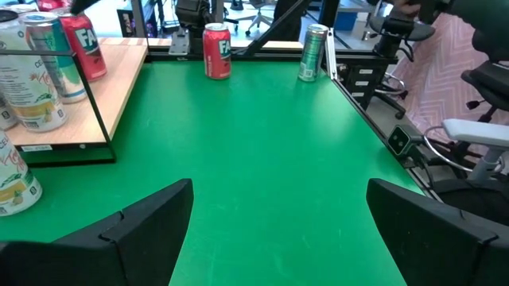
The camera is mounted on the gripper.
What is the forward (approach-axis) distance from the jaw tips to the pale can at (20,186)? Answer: 18.3 cm
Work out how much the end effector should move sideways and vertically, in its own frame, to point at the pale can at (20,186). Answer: 30.7 cm to the left / 10.1 cm down
